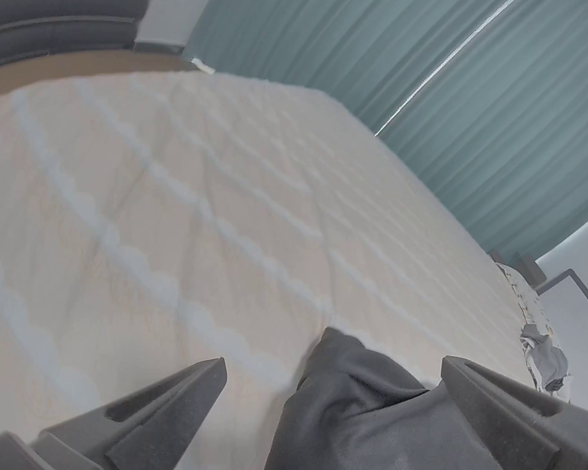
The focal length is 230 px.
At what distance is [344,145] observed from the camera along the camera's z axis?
605 millimetres

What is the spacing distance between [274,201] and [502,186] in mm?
1780

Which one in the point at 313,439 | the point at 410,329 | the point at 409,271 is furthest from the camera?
the point at 409,271

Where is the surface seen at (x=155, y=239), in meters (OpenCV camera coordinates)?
(-0.097, 0.002, 0.154)

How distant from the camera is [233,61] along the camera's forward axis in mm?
1535

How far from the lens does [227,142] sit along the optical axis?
0.926 feet

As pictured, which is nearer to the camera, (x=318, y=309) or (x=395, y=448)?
(x=395, y=448)

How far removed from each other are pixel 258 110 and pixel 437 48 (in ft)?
4.624

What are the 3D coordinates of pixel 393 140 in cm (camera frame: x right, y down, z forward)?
(64.5, -64.1, 142.1)

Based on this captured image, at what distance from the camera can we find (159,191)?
7.08 inches

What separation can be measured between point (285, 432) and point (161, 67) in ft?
6.227

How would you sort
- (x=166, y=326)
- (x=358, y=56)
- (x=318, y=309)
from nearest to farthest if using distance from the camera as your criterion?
1. (x=166, y=326)
2. (x=318, y=309)
3. (x=358, y=56)

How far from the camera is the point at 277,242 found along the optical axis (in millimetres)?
222

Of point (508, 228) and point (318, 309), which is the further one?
point (508, 228)

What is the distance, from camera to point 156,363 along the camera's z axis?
11.0 cm

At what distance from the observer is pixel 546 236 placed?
1.218 metres

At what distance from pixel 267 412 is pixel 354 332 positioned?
112 millimetres

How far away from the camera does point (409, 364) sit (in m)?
0.213

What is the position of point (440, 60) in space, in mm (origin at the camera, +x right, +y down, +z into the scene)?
(831, -1080, 1051)

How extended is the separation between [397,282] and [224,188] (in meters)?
0.252

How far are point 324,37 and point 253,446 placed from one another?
71.47 inches

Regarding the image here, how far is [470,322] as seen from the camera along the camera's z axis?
0.374 meters

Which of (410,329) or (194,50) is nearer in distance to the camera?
(410,329)
